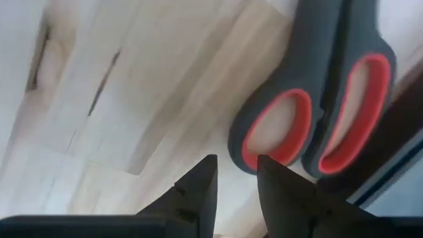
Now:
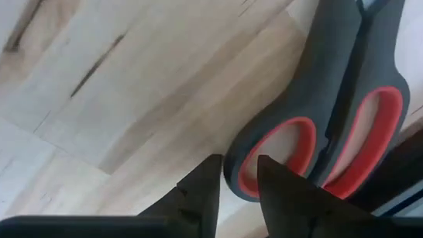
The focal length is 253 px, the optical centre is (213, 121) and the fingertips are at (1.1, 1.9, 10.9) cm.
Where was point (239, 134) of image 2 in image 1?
[238, 114]
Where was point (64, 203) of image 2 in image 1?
[106, 206]
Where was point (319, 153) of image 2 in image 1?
[316, 124]
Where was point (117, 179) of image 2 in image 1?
[144, 178]
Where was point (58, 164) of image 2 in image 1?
[92, 175]
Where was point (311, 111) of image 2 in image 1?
[304, 81]
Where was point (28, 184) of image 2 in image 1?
[73, 197]
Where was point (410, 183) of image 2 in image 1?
[407, 139]
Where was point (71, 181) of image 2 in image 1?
[107, 187]
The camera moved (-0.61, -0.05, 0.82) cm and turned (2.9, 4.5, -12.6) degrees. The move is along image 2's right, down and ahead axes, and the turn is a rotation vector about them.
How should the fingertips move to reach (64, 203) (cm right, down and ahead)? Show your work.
Match in image 1: (106, 206)
Lens distortion: small
Without the rotation = (106, 206) rotated by (-2.9, -4.5, 12.6) degrees = (61, 195)
Shift in y = 195 - 203 = -8 px, too small to triangulate
Depth by eye ≈ 10.0 cm
Right of the camera = (x - centre x) · depth / focal length = (64 - 213) · 10.0 / 253 = -5.9 cm
Down from the camera = (y - centre y) · depth / focal length = (203 - 121) · 10.0 / 253 = 3.2 cm
From the fingertips = (right, down, depth) - fingertips = (-5.9, 3.2, 10.0) - (1.1, 1.9, 10.9) = (-7.0, 1.3, -0.9) cm
Is that point where the fingertips would close? no
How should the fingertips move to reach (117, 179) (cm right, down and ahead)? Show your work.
Match in image 1: (144, 178)
Lens distortion: small
Without the rotation = (144, 178) rotated by (-2.9, -4.5, 12.6) degrees = (109, 174)
Shift in x = 109 - 117 = -8 px, too small to triangulate
Depth by eye ≈ 9.8 cm
Right of the camera = (x - centre x) · depth / focal length = (117 - 213) · 9.8 / 253 = -3.7 cm
Down from the camera = (y - centre y) · depth / focal length = (179 - 121) · 9.8 / 253 = 2.2 cm
From the fingertips = (right, down, depth) - fingertips = (-3.7, 2.2, 9.8) - (1.1, 1.9, 10.9) = (-4.8, 0.3, -1.1) cm
Is that point where the fingertips would close? maybe
